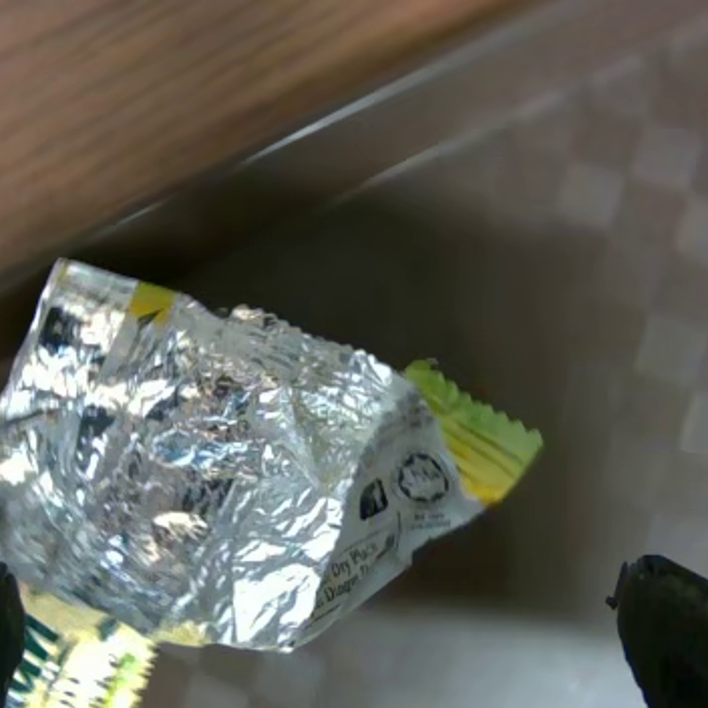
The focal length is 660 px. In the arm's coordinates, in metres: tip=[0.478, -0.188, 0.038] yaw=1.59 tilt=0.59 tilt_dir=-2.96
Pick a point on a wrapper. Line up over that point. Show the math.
Wrapper: pixel (214, 473)
Spot straight below the gripper: (308, 591)
Offset right in the picture ~ -0.017 m
Offset up in the picture ~ 0.017 m
Picture right, in the arm's axes = (cos(yaw), sin(yaw)) = (cos(1.59), sin(1.59)) = (-0.019, 1.000)
Picture up, in the arm's axes = (-sin(yaw), cos(yaw)) = (-1.000, -0.019)
Move = offset right * picture right + offset up * picture up = -0.017 * (-0.019, 1.000) + 0.017 * (-1.000, -0.019) = (-0.017, -0.017) m
New position = tip + move = (0.478, -0.188) + (-0.017, -0.017) = (0.461, -0.205) m
Distance to move = sqrt((-0.017)**2 + (-0.017)**2) = 0.024 m
Lined up to begin with (within 0.02 m)? 0.024 >= 0.02, so no
